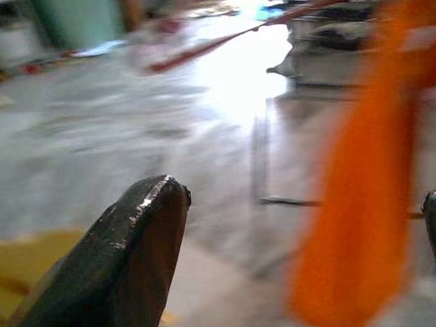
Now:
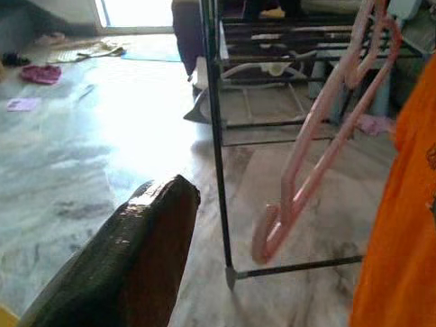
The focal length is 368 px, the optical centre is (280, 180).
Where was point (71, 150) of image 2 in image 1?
[174, 87]
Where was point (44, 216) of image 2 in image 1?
[137, 132]
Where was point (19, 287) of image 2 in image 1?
[108, 176]
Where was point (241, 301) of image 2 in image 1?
[268, 221]
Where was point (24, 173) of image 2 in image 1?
[135, 99]
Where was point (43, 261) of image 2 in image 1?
[130, 162]
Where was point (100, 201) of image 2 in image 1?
[182, 126]
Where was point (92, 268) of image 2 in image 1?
on the gripper
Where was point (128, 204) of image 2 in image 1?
on the gripper
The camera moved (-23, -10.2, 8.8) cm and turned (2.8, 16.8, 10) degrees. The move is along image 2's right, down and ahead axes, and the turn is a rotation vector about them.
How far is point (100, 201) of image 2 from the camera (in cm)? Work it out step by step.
Match in image 1: (182, 126)
Lens distortion: small
With the camera's turn undone = (182, 126) rotated by (-2.8, -16.8, -10) degrees = (46, 169)
Shift in x = 46 - 100 = -54 px
Pixels from centre = 46 - 280 = -234 px
Depth = (focal length × move right - pixels from centre × move ahead) / shift = (368 × (-23) - (-234) × 8.8) / (-54) = (-8464 - (-2059.2)) / (-54) = -6404.8 / (-54) = 118.6 cm
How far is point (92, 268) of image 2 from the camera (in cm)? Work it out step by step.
Match in image 1: it moves with the camera, so can't triangulate
Depth ≈ 5.9 cm
